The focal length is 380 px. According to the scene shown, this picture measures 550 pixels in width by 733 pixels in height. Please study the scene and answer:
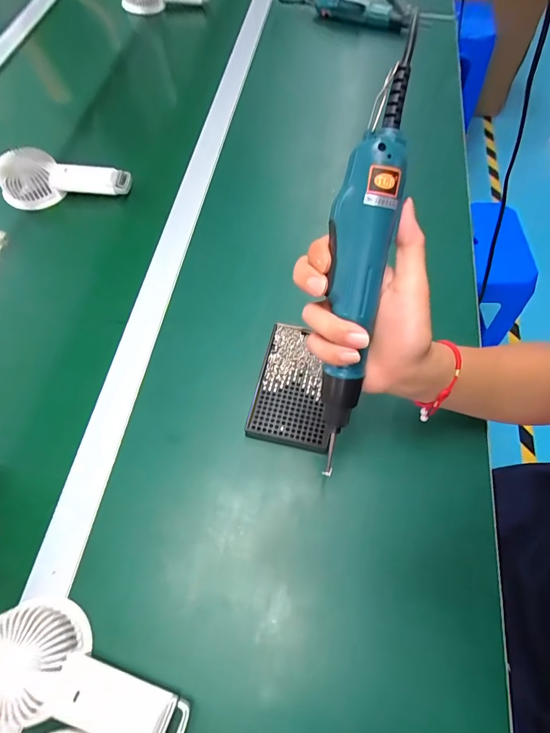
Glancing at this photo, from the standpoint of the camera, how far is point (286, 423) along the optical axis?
15.84 inches

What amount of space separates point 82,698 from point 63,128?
2060 mm

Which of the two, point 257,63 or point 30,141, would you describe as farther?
point 30,141

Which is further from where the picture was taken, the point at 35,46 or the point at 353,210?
the point at 35,46

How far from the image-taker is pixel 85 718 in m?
0.28

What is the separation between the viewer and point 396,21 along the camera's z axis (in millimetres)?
831

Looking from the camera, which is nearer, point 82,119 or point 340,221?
point 340,221

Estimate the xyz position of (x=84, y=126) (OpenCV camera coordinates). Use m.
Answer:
(-0.897, -1.134, 1.941)

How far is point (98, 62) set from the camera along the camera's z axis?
5.257ft

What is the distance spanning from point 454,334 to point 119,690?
970 millimetres

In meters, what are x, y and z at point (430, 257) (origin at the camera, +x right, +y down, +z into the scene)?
(0.352, -0.241, 0.842)

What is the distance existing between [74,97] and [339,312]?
203.9 cm

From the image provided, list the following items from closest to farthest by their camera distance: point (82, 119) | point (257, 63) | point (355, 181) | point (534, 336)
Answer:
point (355, 181)
point (257, 63)
point (534, 336)
point (82, 119)

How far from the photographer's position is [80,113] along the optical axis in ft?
6.00

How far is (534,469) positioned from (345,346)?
363 mm

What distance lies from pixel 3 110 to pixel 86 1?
512 mm

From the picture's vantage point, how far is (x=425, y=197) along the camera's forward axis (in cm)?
71.7

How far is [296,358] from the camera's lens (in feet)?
1.43

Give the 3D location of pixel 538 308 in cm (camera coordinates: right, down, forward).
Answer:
(94.9, -20.2, 130.7)

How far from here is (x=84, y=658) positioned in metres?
0.30

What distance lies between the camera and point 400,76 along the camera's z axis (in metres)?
0.23

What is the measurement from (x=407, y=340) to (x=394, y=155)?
0.380ft

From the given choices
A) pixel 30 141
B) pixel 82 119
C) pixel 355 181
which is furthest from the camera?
pixel 82 119
